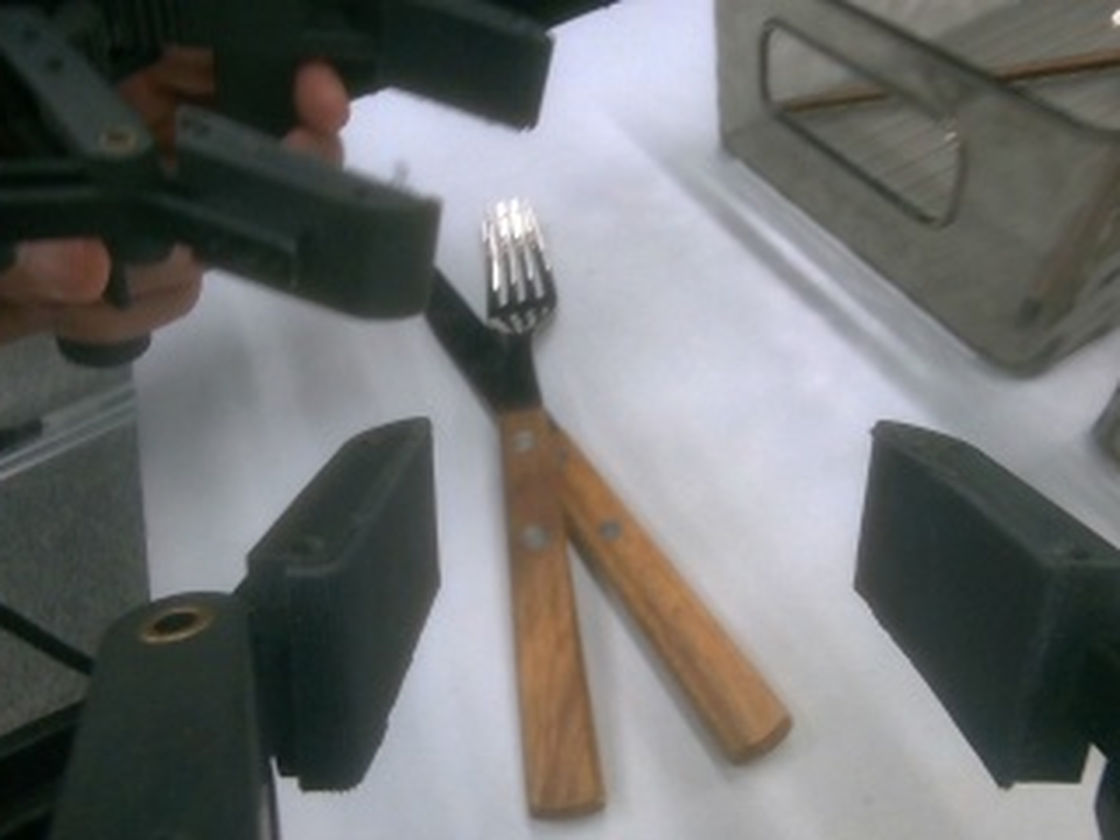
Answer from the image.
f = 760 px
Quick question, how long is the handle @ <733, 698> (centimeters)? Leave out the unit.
8.5

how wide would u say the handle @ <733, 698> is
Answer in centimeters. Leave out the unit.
1.4

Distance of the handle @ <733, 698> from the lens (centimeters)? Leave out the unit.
16.1

